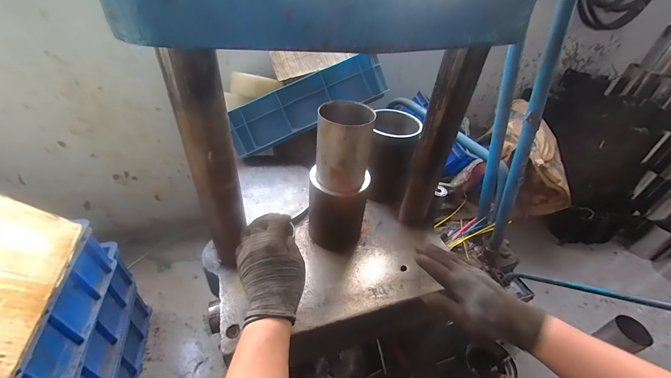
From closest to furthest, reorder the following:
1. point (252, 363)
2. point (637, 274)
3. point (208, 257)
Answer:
point (252, 363), point (208, 257), point (637, 274)

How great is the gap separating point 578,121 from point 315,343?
4.748 ft

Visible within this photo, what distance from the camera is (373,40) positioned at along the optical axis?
0.302 metres

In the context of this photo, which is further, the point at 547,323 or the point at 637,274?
the point at 637,274

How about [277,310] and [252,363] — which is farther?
[277,310]

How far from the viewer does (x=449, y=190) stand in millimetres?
819

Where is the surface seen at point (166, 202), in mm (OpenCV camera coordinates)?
(-633, 50, 1083)

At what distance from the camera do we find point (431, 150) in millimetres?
544

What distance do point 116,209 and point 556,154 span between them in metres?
1.582

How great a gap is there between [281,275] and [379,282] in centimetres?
22.2

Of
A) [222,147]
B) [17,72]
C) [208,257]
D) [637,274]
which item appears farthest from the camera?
[637,274]

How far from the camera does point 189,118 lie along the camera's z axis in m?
0.365

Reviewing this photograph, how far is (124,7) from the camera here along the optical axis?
26.0 cm

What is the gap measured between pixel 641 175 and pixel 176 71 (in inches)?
66.55

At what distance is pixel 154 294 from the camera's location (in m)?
0.948

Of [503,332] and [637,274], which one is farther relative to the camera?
[637,274]

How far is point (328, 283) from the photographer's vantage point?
0.534 meters

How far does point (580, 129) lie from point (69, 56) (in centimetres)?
185.6

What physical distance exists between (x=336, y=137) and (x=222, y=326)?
35.0cm

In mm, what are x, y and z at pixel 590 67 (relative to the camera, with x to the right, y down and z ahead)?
(1245, -593, 1409)

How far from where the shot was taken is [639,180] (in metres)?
1.218

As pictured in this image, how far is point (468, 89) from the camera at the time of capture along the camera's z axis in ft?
1.547

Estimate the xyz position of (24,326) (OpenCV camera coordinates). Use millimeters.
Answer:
(-421, 186, 391)
